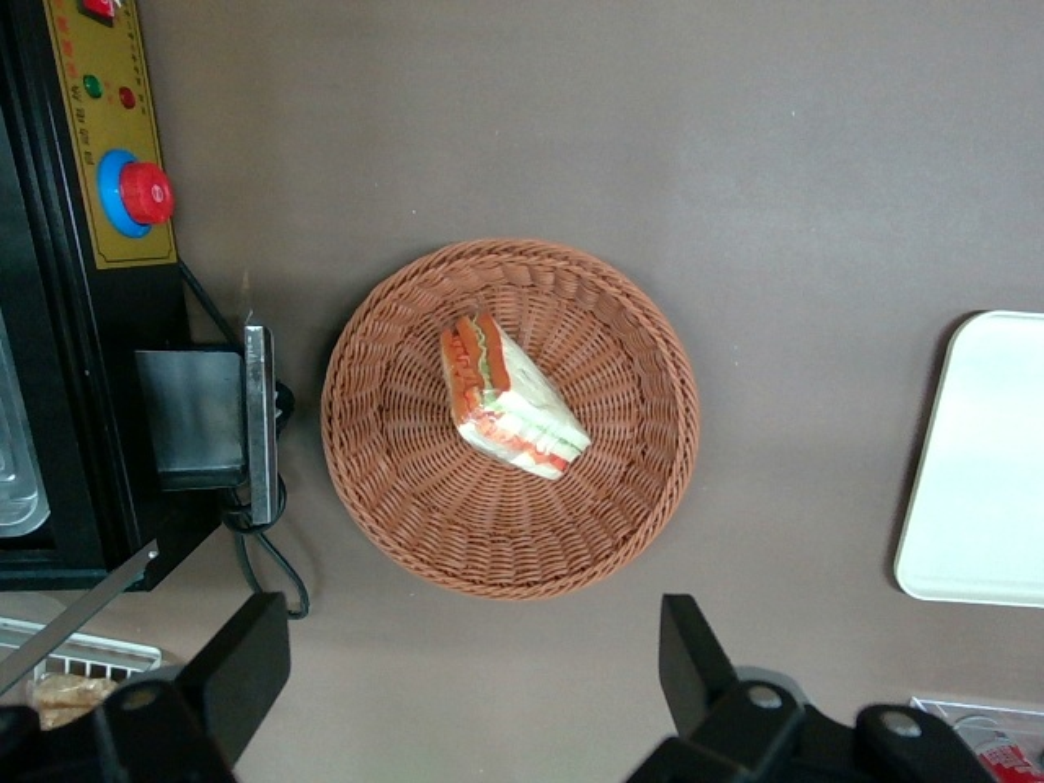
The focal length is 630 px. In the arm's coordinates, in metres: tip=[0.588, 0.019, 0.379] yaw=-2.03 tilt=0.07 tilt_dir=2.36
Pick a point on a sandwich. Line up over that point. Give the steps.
Sandwich: pixel (509, 397)
Where the gripper would land: (513, 393)
Gap right in the picture ≈ -0.002 m
Gap up in the picture ≈ -0.002 m
Picture right, in the arm's axes = (cos(yaw), sin(yaw)) = (cos(-2.03), sin(-2.03)) = (-0.443, -0.896)
Picture up, in the arm's axes = (-sin(yaw), cos(yaw)) = (0.896, -0.443)
Move = gap right × picture right + gap up × picture up = -0.002 × (-0.443, -0.896) + (-0.002) × (0.896, -0.443) = (-0.001, 0.003) m
New position = tip + move = (0.588, 0.019) + (-0.001, 0.003) = (0.587, 0.022) m
Distance to move = √((-0.001)² + 0.003²) = 0.003 m
Lined up already (within 0.02 m)? 0.003 < 0.02, so yes
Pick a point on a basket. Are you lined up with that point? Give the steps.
Basket: pixel (367, 491)
Where the gripper would land: (513, 393)
Gap right in the picture ≈ -0.126 m
Gap up in the picture ≈ -0.104 m
Picture right, in the arm's axes = (cos(yaw), sin(yaw)) = (cos(-2.03), sin(-2.03)) = (-0.443, -0.896)
Picture up, in the arm's axes = (-sin(yaw), cos(yaw)) = (0.896, -0.443)
Move = gap right × picture right + gap up × picture up = -0.126 × (-0.443, -0.896) + (-0.104) × (0.896, -0.443) = (-0.037, 0.159) m
New position = tip + move = (0.588, 0.019) + (-0.037, 0.159) = (0.551, 0.178) m
Distance to move = √((-0.037)² + 0.159²) = 0.163 m
Lined up (within 0.02 m)? 0.163 ≥ 0.02, so no
